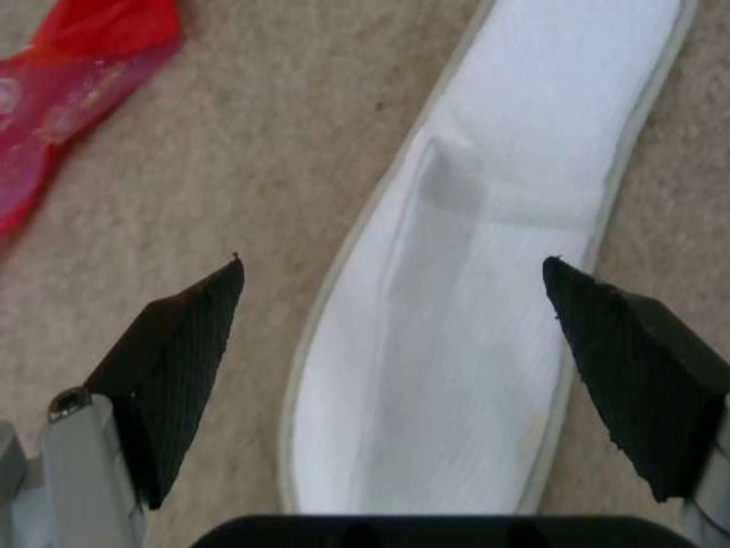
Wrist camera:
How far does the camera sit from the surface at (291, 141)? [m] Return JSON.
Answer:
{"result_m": 0.192}
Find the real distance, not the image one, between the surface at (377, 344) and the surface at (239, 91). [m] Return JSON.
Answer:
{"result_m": 0.134}
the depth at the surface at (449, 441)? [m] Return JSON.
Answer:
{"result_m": 0.152}
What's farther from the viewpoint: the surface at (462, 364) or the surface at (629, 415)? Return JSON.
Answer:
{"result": "surface at (462, 364)"}
